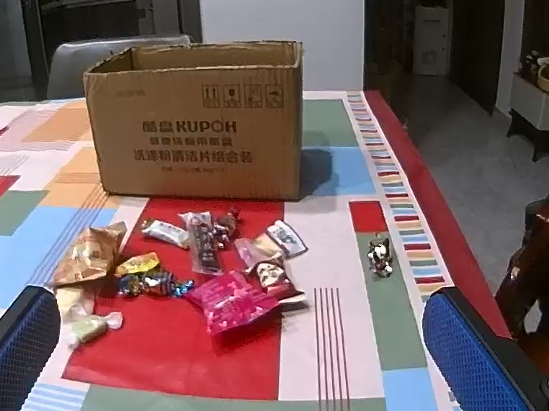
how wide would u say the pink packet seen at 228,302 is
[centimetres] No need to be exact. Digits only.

4

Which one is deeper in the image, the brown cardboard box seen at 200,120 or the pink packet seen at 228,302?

brown cardboard box

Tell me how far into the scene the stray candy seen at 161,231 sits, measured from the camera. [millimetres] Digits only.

428

